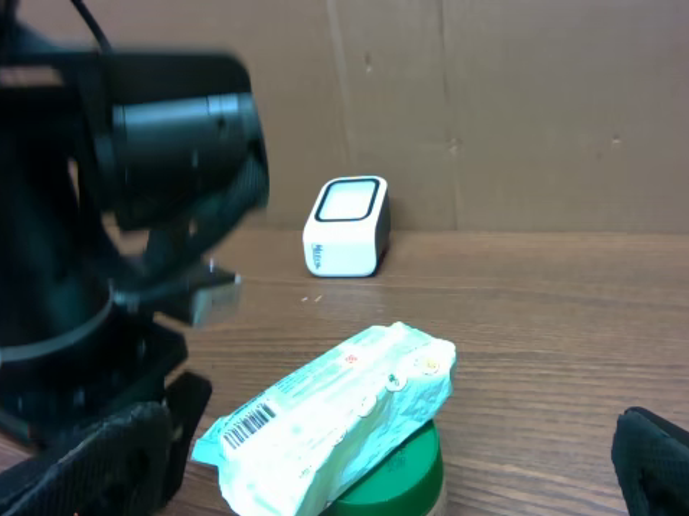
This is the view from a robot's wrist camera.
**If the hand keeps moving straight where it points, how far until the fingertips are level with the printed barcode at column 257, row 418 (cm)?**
7.5

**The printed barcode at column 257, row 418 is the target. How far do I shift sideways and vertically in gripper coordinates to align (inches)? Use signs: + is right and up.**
(-2.2, -2.7)

